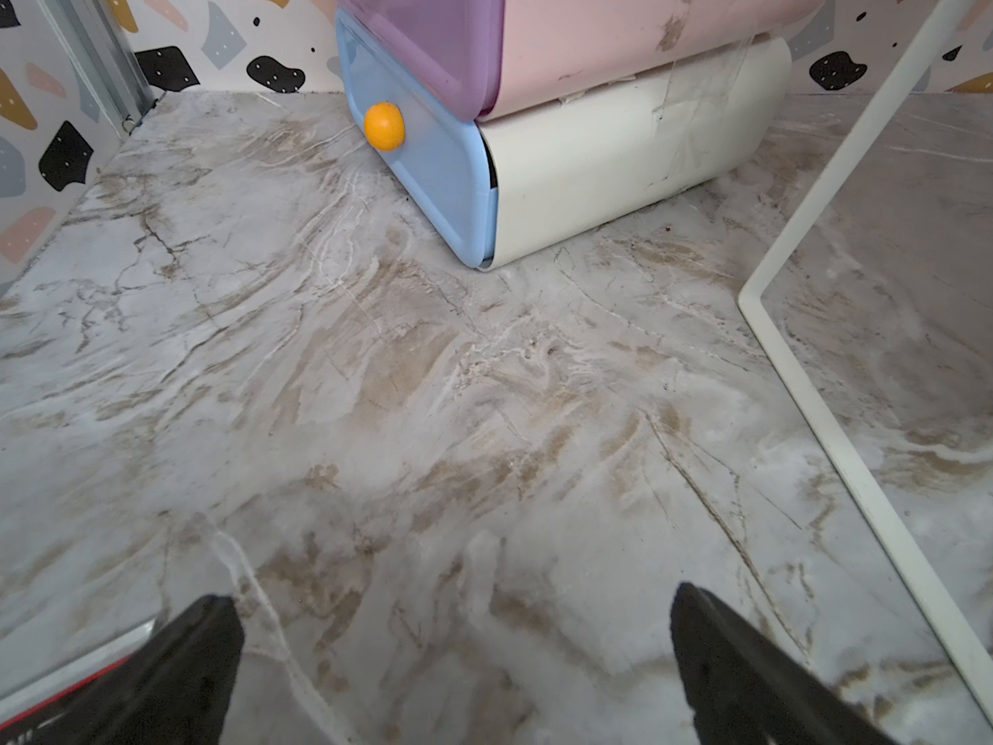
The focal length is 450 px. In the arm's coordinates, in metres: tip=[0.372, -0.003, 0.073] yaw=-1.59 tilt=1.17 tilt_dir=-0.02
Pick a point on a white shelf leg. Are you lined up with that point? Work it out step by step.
White shelf leg: at (864, 132)
Spot straight below the gripper: (455, 667)
Gap right in the picture ≈ 0.153 m
Gap up in the picture ≈ 0.146 m
Picture right, in the arm's axes = (cos(yaw), sin(yaw)) = (cos(-1.59), sin(-1.59)) = (-0.019, -1.000)
Picture up, in the arm's axes = (-sin(yaw), cos(yaw)) = (1.000, -0.019)
Move = gap right * picture right + gap up * picture up = 0.153 * (-0.019, -1.000) + 0.146 * (1.000, -0.019) = (0.143, -0.156) m
Goal = tip + move = (0.372, -0.003) + (0.143, -0.156) = (0.515, -0.159) m
Distance to move = sqrt(0.143^2 + (-0.156)^2) = 0.212 m
Lined up (within 0.02 m)? 0.212 >= 0.02, so no
